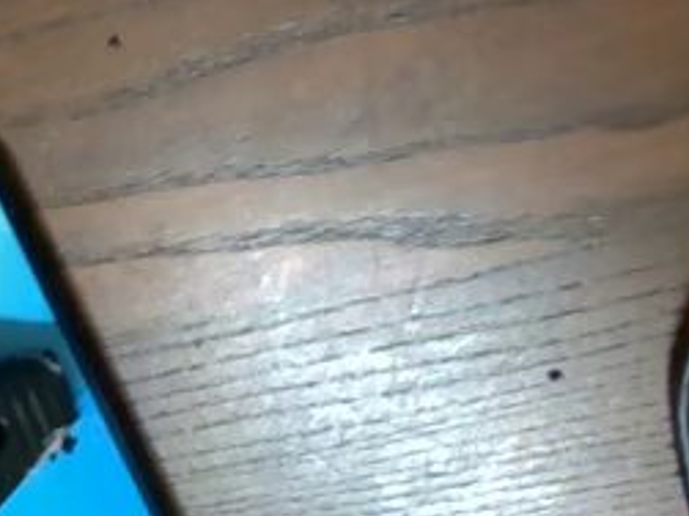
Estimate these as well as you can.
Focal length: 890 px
Out of the point at (x=209, y=478) and the point at (x=396, y=226), which is closer in?
point at (x=396, y=226)
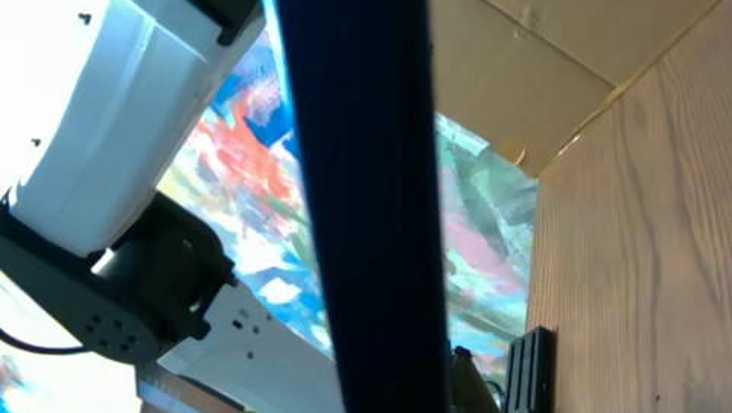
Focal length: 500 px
Out of the point at (x=679, y=148) and the point at (x=92, y=118), which is closer in?
point at (x=92, y=118)
